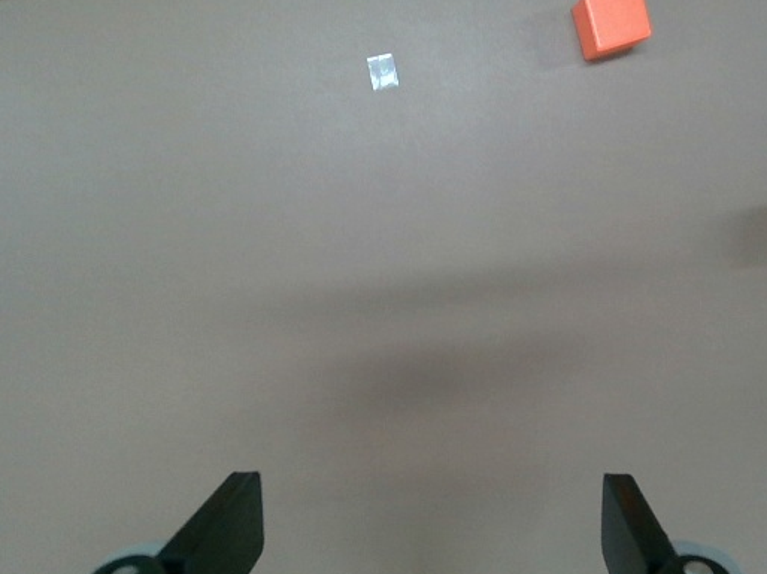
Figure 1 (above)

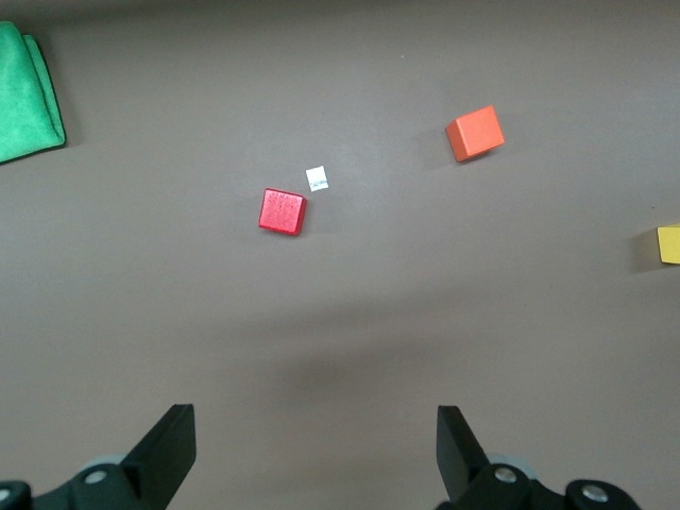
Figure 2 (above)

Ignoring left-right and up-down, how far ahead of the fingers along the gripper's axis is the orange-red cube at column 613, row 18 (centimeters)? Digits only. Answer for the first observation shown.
35.1
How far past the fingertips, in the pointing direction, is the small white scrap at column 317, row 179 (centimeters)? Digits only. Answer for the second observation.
40.3
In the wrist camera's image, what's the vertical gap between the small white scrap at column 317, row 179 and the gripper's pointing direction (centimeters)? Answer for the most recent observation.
13.6 up
